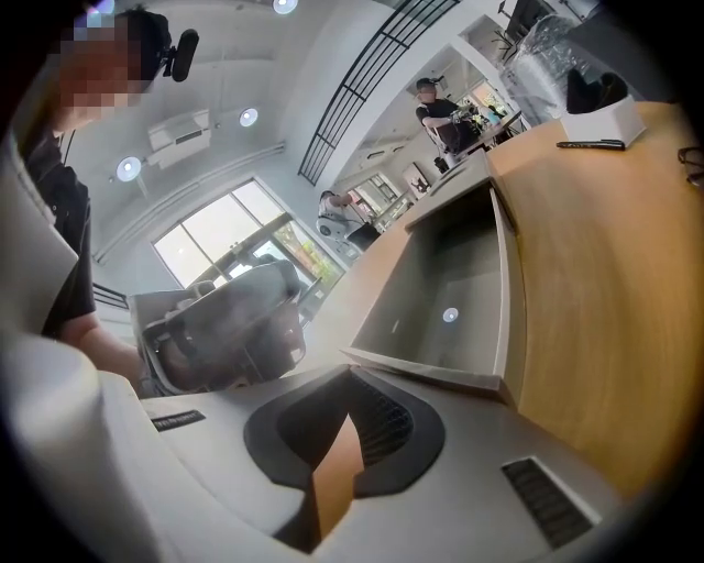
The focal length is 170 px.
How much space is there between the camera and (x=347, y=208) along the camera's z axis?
2.60 meters

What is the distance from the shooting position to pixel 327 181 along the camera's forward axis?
17.927 feet

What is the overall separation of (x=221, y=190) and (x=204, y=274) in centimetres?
294.6

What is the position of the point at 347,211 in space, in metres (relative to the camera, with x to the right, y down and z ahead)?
(-0.089, -1.075, 2.578)

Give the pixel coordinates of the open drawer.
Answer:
(451,291)

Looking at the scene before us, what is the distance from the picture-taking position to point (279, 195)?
17.191ft

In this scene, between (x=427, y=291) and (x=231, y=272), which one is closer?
(x=427, y=291)

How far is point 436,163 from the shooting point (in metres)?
6.85

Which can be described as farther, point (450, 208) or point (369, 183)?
point (369, 183)

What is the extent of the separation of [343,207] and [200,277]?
4291 mm

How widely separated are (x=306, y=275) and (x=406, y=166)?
7.91 m

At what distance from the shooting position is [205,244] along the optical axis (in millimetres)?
3863

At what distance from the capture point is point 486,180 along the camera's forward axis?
0.13 m

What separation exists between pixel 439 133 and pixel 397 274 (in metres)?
2.33

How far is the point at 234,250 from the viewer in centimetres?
430.2

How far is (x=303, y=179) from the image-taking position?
5828 millimetres

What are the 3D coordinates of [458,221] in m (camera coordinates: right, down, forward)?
(0.149, -0.080, 0.205)

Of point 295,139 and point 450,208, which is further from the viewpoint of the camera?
point 295,139
